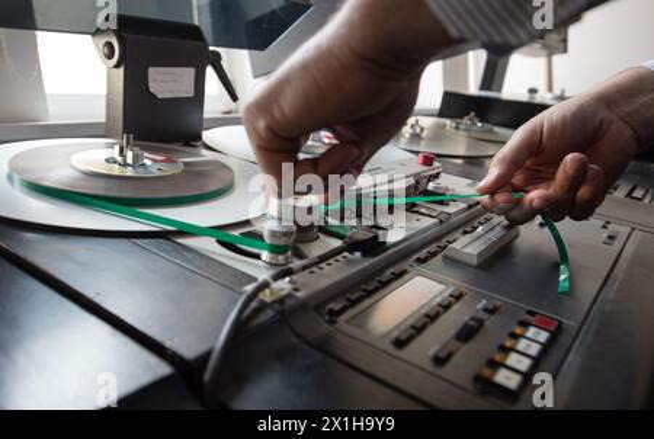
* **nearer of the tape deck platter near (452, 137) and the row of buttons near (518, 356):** the row of buttons
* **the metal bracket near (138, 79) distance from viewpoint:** 32.6 inches
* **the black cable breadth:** 0.3 inches
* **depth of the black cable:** 18.6 inches
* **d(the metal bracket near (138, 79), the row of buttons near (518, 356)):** 22.2 inches
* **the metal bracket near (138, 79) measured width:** 5.7 inches
